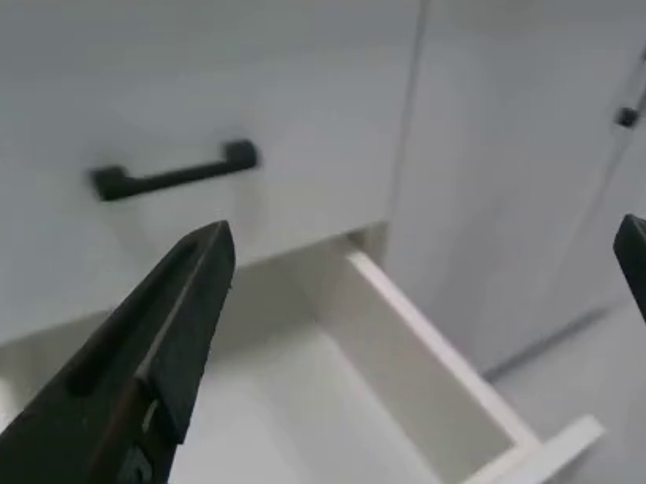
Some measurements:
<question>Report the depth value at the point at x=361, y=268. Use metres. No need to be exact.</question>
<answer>The point at x=361, y=268 sits about 0.49 m away.</answer>
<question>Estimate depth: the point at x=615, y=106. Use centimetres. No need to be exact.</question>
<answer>62 cm from the camera.</answer>
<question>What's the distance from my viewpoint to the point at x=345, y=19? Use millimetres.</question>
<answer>It's about 356 mm away.</answer>
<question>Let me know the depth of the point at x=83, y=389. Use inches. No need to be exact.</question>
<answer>Maybe 3 in.</answer>
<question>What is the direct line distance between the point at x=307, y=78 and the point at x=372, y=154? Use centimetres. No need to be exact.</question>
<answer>10 cm or so.</answer>
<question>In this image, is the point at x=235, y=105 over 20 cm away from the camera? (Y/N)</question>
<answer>Y.</answer>
